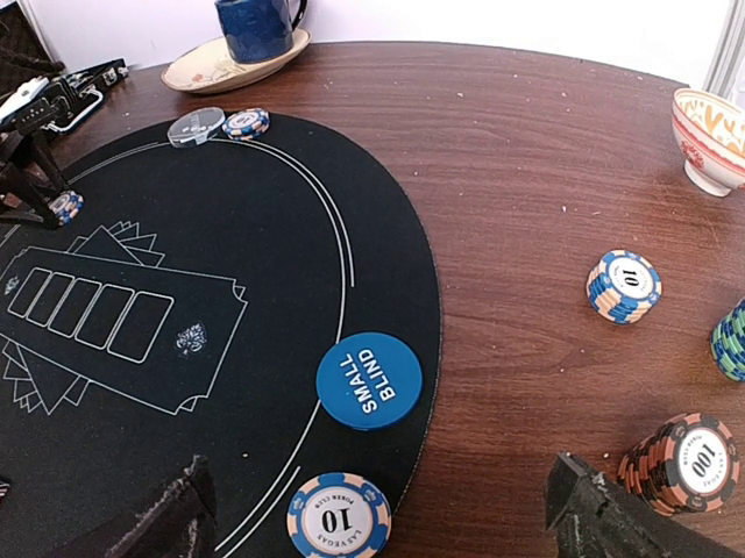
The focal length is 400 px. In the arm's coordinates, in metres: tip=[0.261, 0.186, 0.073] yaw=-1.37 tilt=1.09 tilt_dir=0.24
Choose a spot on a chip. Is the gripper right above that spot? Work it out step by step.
Chip: at (340, 512)
Where the gripper would land: (398, 508)
Gap right in the image ≈ -0.022 m
Gap up in the image ≈ -0.003 m
Image right, in the arm's axes = (cos(yaw), sin(yaw)) = (cos(-1.37), sin(-1.37)) = (0.199, -0.980)
Image up, in the arm's axes = (-sin(yaw), cos(yaw)) = (0.980, 0.199)
Move = gap right × image right + gap up × image up = -0.022 × (0.199, -0.980) + (-0.003) × (0.980, 0.199) = (-0.007, 0.021) m
Goal = tip + move = (0.261, 0.186) + (-0.007, 0.021) = (0.254, 0.207) m
Distance to move = √((-0.007)² + 0.021²) = 0.022 m
Lined up (within 0.02 m)? 0.022 ≥ 0.02, so no
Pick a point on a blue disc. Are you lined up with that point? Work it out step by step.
Blue disc: at (368, 380)
Where the gripper would land: (398, 508)
Gap right in the image ≈ -0.012 m
Gap up in the image ≈ 0.058 m
Image right, in the arm's axes = (cos(yaw), sin(yaw)) = (cos(-1.37), sin(-1.37)) = (0.199, -0.980)
Image up, in the arm's axes = (-sin(yaw), cos(yaw)) = (0.980, 0.199)
Move = gap right × image right + gap up × image up = -0.012 × (0.199, -0.980) + 0.058 × (0.980, 0.199) = (0.054, 0.023) m
Goal = tip + move = (0.261, 0.186) + (0.054, 0.023) = (0.315, 0.209) m
Distance to move = √(0.054² + 0.023²) = 0.059 m
Lined up (within 0.02 m)? 0.059 ≥ 0.02, so no
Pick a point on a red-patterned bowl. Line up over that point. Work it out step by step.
Red-patterned bowl: at (707, 122)
Where the gripper would land: (398, 508)
Gap right in the image ≈ 0.303 m
Gap up in the image ≈ 0.256 m
Image right, in the arm's axes = (cos(yaw), sin(yaw)) = (cos(-1.37), sin(-1.37)) = (0.199, -0.980)
Image up, in the arm's axes = (-sin(yaw), cos(yaw)) = (0.980, 0.199)
Move = gap right × image right + gap up × image up = 0.303 × (0.199, -0.980) + 0.256 × (0.980, 0.199) = (0.311, -0.246) m
Goal = tip + move = (0.261, 0.186) + (0.311, -0.246) = (0.572, -0.060) m
Distance to move = √(0.311² + (-0.246)²) = 0.397 m
Lined up before the move (within 0.02 m)? 0.397 ≥ 0.02, so no
